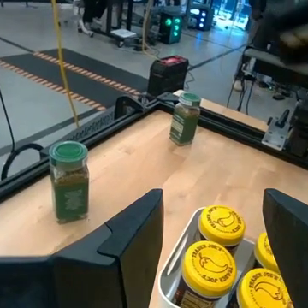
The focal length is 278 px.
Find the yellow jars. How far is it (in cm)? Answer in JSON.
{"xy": [211, 258], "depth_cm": 24.6}
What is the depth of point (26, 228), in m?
0.36
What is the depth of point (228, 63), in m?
4.33
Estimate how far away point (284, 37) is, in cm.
26.3
